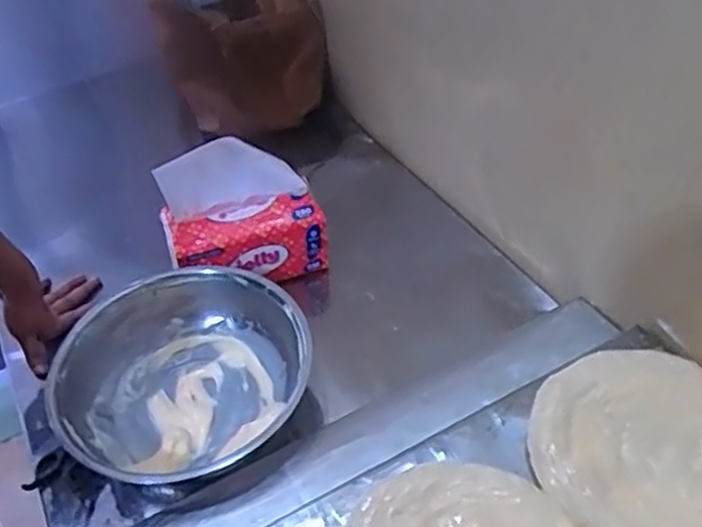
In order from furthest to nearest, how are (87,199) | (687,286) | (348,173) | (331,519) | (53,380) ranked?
(87,199), (348,173), (53,380), (687,286), (331,519)

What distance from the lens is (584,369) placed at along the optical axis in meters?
0.680

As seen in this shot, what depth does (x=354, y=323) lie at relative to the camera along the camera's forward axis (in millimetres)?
893

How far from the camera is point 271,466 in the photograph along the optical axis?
685mm

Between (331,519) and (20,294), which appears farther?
(20,294)

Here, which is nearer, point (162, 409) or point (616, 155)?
point (616, 155)

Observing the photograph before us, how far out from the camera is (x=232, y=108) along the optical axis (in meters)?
1.187

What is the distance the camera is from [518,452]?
24.81 inches

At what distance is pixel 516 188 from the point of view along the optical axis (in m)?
0.862

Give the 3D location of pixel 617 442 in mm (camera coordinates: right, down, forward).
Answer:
(229, 154, 627)

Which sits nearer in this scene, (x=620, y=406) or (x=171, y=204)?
(x=620, y=406)

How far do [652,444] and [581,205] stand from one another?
26.4cm

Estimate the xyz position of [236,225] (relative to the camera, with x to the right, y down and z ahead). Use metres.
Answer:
(-0.142, -0.047, 0.879)

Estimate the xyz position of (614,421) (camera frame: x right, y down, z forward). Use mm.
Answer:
(231, 138, 639)

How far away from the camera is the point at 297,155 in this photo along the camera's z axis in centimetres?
119.8

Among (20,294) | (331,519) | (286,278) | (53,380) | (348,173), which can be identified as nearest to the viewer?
(331,519)

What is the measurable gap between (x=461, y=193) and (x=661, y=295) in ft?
1.017

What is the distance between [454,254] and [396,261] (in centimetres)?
7.4

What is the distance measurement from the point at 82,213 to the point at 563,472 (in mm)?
1243

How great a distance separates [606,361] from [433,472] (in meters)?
0.199

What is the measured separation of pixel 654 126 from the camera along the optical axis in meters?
0.622

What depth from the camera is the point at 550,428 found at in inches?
25.19

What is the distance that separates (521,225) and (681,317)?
0.786 ft
